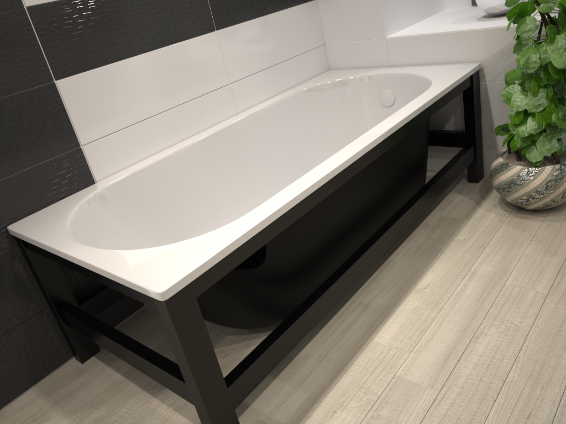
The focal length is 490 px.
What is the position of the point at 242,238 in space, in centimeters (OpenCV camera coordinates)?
(-12, 12, 141)

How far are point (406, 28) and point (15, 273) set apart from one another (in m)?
2.53

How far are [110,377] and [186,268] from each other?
98 cm

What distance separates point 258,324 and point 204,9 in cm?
156

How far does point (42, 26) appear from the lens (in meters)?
1.88

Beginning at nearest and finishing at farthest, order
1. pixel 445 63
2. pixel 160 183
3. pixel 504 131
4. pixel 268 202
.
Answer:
pixel 268 202 → pixel 160 183 → pixel 504 131 → pixel 445 63

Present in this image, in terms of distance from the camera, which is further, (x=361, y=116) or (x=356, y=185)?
(x=361, y=116)

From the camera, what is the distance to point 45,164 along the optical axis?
1958mm

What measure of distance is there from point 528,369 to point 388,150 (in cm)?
102

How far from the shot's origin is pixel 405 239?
8.07ft

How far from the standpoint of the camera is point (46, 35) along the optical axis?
6.24ft

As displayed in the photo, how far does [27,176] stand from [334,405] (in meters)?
1.43

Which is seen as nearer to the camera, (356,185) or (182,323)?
(182,323)

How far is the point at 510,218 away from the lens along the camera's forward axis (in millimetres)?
2430

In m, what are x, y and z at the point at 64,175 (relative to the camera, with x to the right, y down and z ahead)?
(-0.90, -0.08, 2.02)

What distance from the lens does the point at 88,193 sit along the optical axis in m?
2.02

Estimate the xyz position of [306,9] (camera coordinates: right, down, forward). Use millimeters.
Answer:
(145, -1157, 3029)

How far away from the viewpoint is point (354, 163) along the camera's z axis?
1840 mm

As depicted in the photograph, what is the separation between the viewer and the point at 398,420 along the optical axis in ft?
5.02

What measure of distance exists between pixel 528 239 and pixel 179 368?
1.65 m

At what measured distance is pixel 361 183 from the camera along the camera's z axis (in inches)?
80.8

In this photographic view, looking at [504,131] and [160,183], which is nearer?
[160,183]

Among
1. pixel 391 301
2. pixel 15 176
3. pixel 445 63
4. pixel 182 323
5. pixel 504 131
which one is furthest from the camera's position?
pixel 445 63
